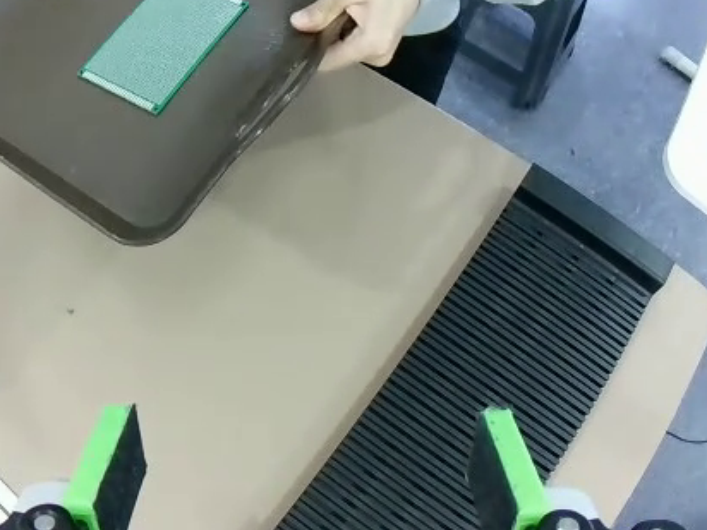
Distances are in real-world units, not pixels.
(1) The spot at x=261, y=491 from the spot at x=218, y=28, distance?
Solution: 16.1 in.
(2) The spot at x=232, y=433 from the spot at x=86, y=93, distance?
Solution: 13.1 in.
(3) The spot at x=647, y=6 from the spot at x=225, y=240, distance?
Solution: 72.9 in.
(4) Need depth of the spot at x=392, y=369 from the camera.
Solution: 23.0 in.
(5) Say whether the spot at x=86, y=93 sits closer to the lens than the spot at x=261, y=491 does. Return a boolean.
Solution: True
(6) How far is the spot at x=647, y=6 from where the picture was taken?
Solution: 71.3 in.
